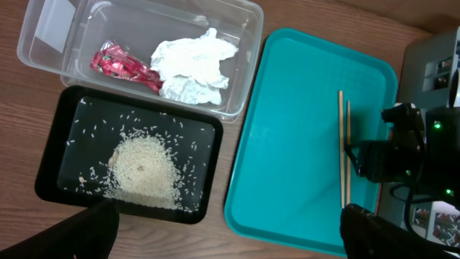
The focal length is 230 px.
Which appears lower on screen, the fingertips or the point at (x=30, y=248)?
The point at (x=30, y=248).
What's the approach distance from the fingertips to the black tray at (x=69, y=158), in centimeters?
27 centimeters.
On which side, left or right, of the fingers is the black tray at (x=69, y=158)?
Left.
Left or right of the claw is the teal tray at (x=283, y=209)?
Right.
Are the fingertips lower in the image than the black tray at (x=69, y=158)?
Yes.
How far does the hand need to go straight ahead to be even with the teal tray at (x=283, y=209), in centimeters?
27 centimeters.
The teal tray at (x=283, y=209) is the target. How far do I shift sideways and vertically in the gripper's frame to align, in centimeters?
10 centimeters right / 27 centimeters down.
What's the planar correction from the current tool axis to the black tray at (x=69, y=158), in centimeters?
28 centimeters left / 15 centimeters down.
